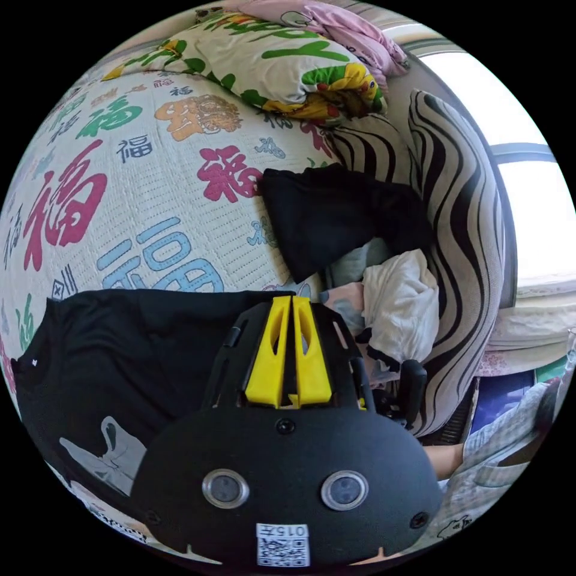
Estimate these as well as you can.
Subtracting the depth of the point at (247, 383) from that of the point at (357, 168) gives 33.4 centimeters.
Of the two, the point at (164, 372) and the point at (253, 194), the one nearest the camera is the point at (164, 372).
Straight-line distance, the point at (140, 249) to the point at (357, 168): 55.9 centimeters.
